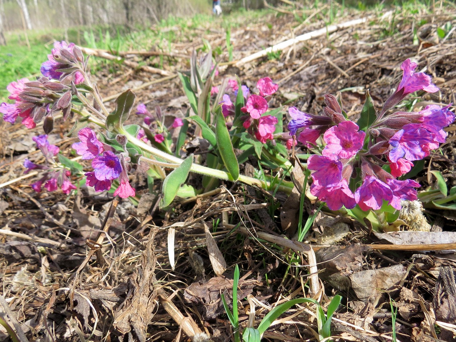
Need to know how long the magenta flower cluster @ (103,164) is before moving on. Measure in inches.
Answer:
1.3 in.
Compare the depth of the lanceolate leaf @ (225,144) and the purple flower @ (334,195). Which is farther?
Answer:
The lanceolate leaf.
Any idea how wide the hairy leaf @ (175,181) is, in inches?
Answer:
0.3 in.
